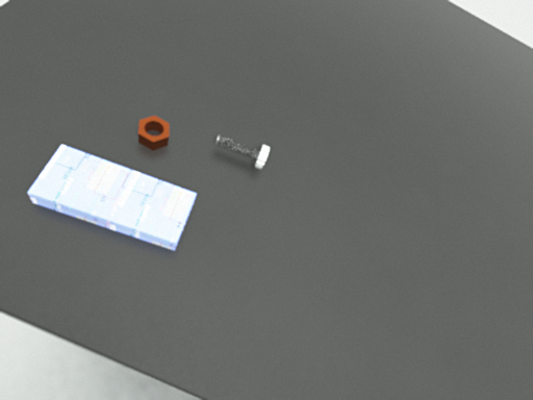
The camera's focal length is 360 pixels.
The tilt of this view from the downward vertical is 33°.
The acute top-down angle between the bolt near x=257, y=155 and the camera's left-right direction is 14°.
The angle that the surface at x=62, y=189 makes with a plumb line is 90°.
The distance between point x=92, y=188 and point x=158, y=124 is 4.3 inches.
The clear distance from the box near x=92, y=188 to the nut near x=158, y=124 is 1.7 inches.
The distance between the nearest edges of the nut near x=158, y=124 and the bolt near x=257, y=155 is 2.1 inches.
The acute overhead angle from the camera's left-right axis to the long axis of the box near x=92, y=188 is 13°.
